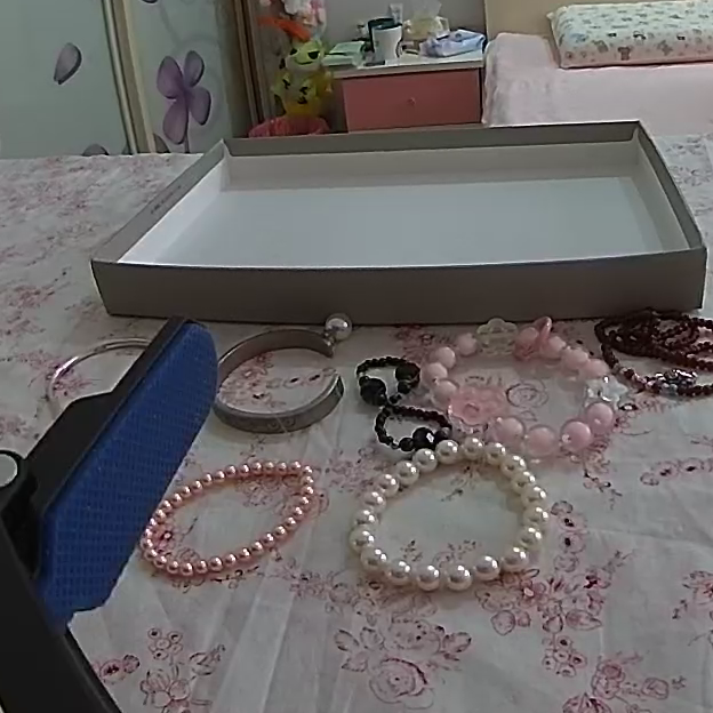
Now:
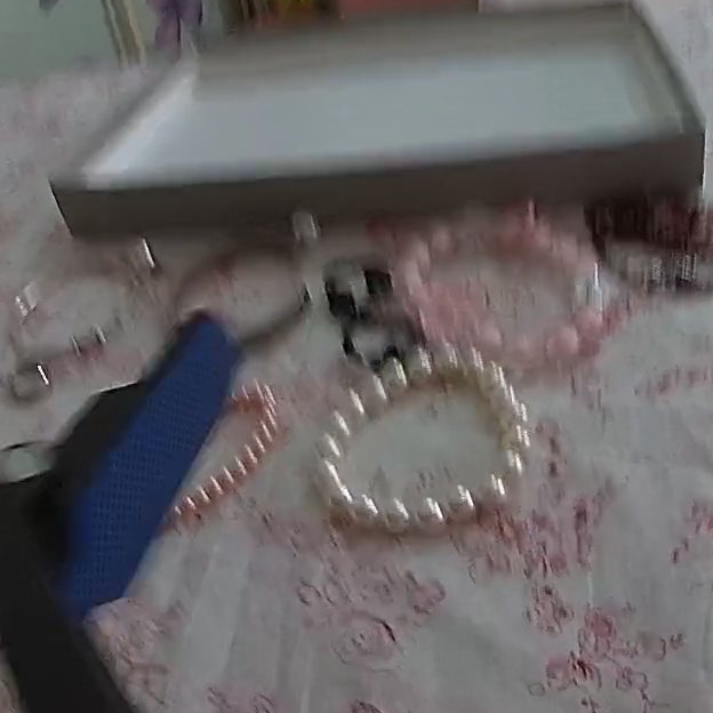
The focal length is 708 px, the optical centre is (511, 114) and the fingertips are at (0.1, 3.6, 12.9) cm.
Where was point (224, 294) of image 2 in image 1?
[260, 379]
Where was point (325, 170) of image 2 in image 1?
[353, 267]
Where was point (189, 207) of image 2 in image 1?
[224, 296]
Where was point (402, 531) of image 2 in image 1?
[433, 589]
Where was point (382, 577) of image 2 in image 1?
[414, 628]
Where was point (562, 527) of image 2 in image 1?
[576, 589]
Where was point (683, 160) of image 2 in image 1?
[686, 275]
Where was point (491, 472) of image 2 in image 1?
[512, 542]
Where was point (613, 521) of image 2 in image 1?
[621, 585]
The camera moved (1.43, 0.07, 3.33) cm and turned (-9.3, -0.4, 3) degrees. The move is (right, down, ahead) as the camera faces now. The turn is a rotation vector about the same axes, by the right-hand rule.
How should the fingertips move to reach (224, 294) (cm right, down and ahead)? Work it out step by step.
In image 1: (260, 379)
Lens distortion: large, but it mostly cancels out here
With the camera's turn undone = (260, 379) rotated by (9.3, 0.4, -3) degrees = (288, 266)
Disparity in x = 288 - 224 = 64 px
Pixels from centre = 288 - 511 = -223 px
Depth = (focal length * move right - pixels from centre * move ahead) / disparity = (708 * 1.43 - (-223) * 3.33) / 64 = (1012.44 - (-742.59)) / 64 = 1755.03 / 64 = 27.4 cm
Right of the camera ≈ -12.1 cm
Down from the camera ≈ 7.6 cm
Offset = (right, down, depth) - fingertips = (-12.1, 7.6, 27.4) - (0.1, 3.6, 12.9) = (-12.2, 4.0, 14.5) cm
Between the fingers? no
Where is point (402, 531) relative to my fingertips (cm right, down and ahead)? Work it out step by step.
In image 1: (433, 589)
Lens distortion: too large to triangulate
Depth by eye ≈ 17.2 cm
Right of the camera ≈ -3.1 cm
Down from the camera ≈ 11.7 cm
Offset = (right, down, depth) - fingertips = (-3.1, 11.7, 17.2) - (0.1, 3.6, 12.9) = (-3.2, 8.1, 4.3) cm
Between the fingers? no
